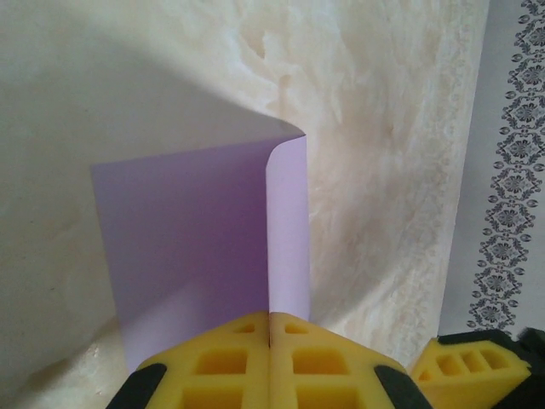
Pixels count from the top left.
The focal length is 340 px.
Which sits closer to the camera, the surface at [244, 60] or the surface at [496, 323], in this frame?
the surface at [244, 60]
Which sits closer to the camera, the surface at [416, 197] or the paper at [188, 230], in this frame?
the paper at [188, 230]
Which sits closer to the camera, the surface at [476, 316] or the surface at [214, 287], in this frame?
the surface at [214, 287]
Which sits closer to the camera, the surface at [116, 156] or the surface at [502, 137], in this frame?
the surface at [116, 156]
